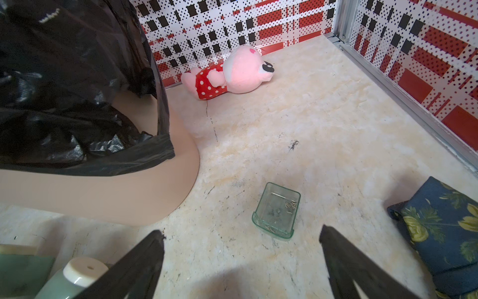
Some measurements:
To grasp the translucent green tray seen at (274, 214), the jaws have to slide right.
Compared with the jaws, the bin liner seen at (75, 51) is off to the left.
Along where the gripper points, the separation between its tips and the translucent green tray seen at (274, 214) is 5 inches.
